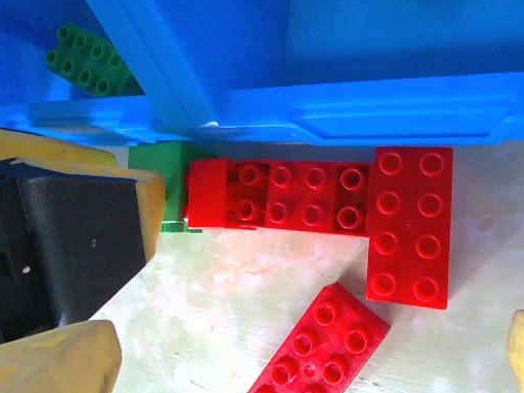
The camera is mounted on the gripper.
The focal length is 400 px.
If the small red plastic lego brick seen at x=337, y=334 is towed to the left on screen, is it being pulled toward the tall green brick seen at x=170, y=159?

Yes

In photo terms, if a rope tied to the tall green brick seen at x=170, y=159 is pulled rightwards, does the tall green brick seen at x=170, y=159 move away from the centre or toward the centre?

Toward the centre

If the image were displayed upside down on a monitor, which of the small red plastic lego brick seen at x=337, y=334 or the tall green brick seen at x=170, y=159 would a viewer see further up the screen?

The small red plastic lego brick

